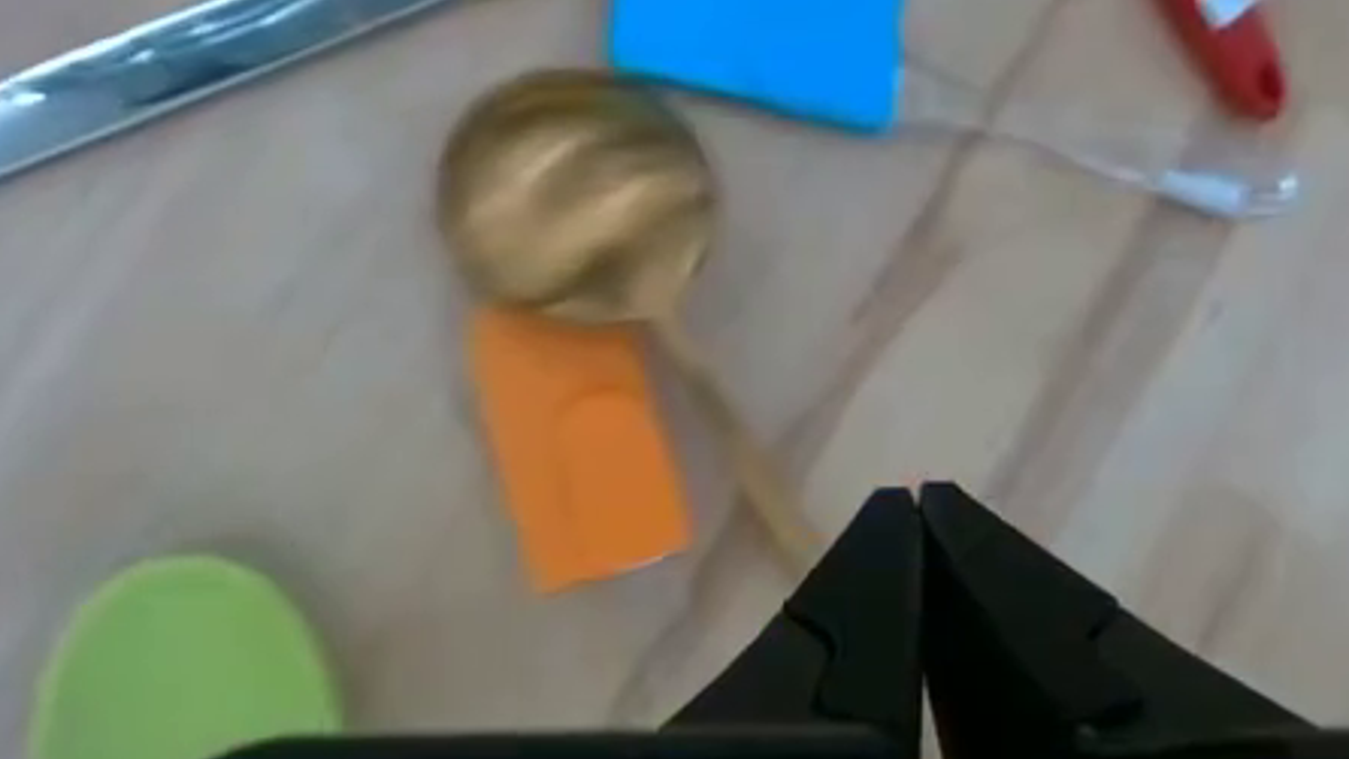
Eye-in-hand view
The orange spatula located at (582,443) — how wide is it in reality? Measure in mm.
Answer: 33
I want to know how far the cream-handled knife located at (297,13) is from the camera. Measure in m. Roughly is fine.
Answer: 0.18
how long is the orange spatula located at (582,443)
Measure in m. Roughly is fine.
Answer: 0.05
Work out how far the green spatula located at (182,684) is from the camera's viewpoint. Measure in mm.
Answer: 161
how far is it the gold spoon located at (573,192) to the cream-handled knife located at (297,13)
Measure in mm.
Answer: 57
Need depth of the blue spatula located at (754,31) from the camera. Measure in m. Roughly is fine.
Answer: 0.20
